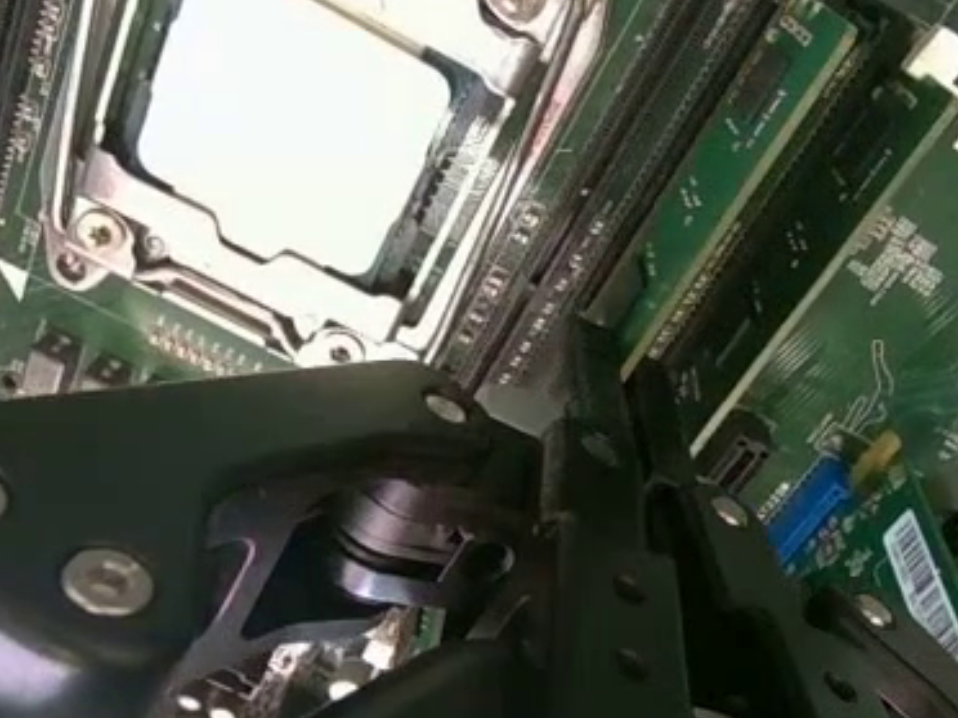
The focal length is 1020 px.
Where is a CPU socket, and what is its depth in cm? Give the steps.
Position in the image: (328, 63)
Edge pixels: (76, 39), (550, 149)
Apparent span = √((550 − 76)² + (149 − 39)²) = 487 px
Physical span ≈ 7.8 cm
Depth = focal length × physical span ÷ apparent span = 1020 × 7.8 ÷ 487 = 16.3 cm
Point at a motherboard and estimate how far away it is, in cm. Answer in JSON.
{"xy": [652, 127], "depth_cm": 16.2}
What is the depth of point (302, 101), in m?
0.160
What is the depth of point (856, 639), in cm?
11.8
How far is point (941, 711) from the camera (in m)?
0.109
